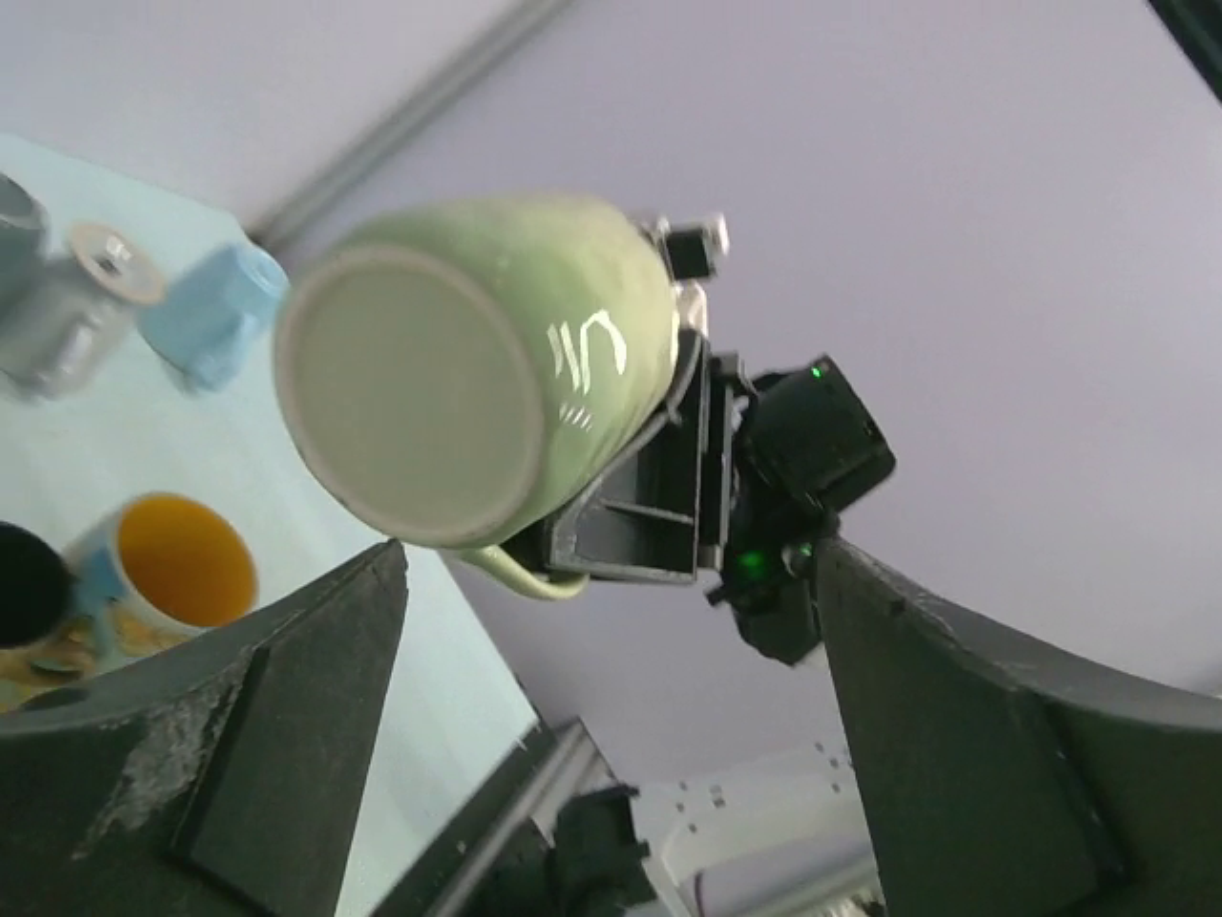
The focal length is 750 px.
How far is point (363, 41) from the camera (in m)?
0.775
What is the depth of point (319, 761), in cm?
10.6
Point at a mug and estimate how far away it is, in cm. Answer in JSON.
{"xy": [478, 348], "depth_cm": 15.9}
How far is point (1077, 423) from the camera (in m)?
0.774
